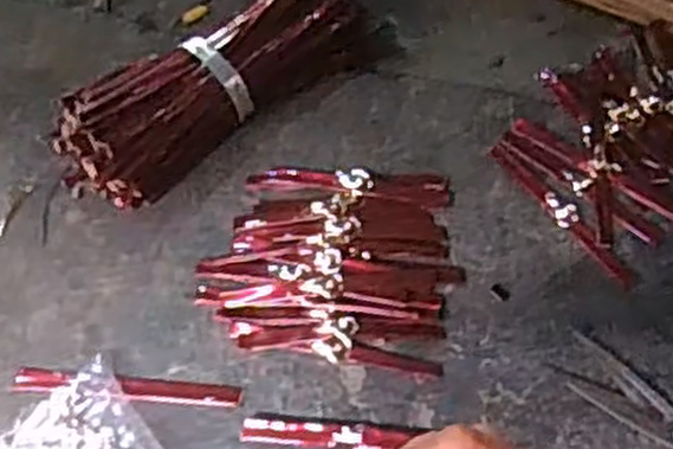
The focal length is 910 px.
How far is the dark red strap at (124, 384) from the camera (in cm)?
59.4
